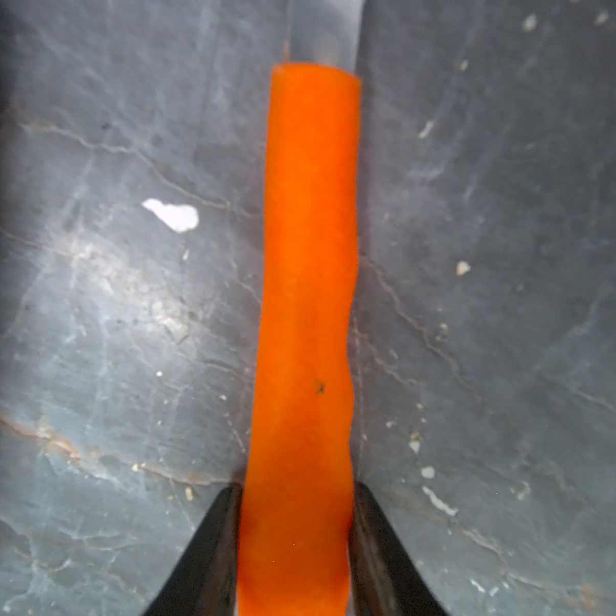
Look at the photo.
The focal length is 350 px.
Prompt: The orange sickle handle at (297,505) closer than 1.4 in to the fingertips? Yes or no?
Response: Yes

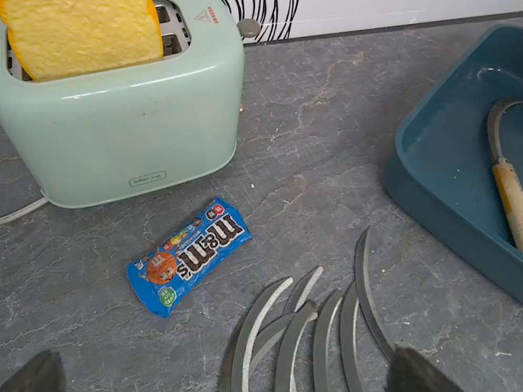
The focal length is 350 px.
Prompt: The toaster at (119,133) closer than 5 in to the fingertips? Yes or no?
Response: No

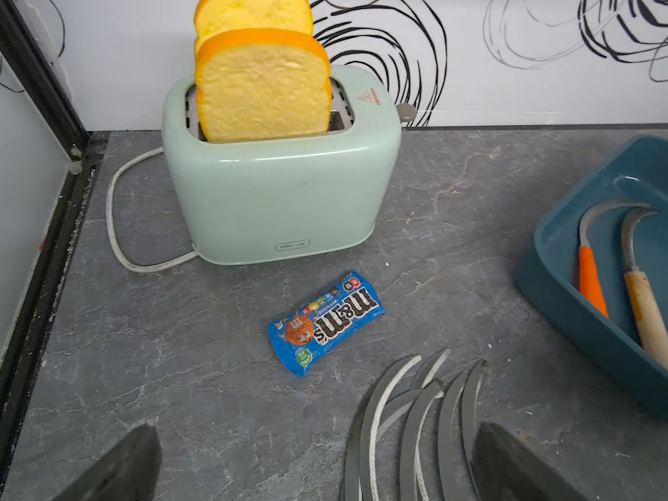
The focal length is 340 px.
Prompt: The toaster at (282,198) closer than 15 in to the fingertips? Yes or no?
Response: Yes

